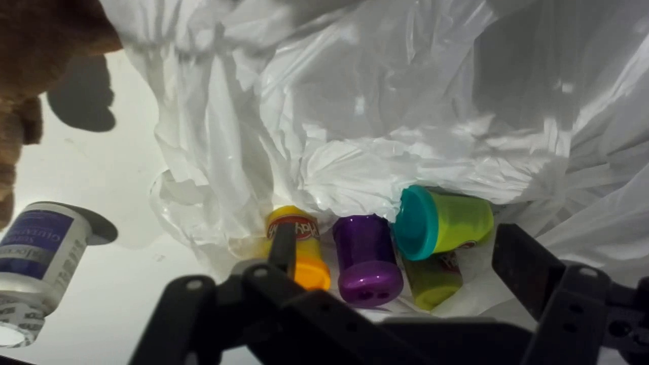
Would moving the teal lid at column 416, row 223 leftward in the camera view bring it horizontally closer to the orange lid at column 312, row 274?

yes

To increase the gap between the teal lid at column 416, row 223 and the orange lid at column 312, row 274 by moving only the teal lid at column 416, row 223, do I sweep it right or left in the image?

right

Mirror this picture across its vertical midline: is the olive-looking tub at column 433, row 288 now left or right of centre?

left

